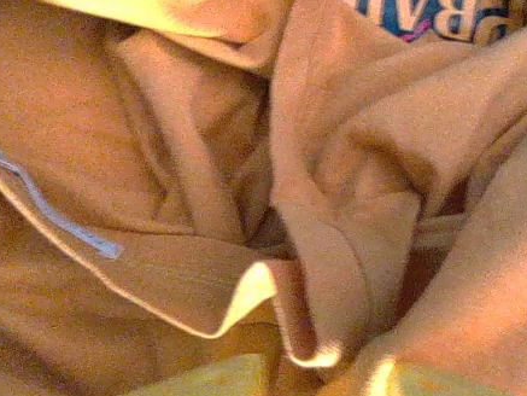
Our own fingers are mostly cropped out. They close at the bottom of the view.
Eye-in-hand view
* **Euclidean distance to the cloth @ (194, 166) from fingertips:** 3 in
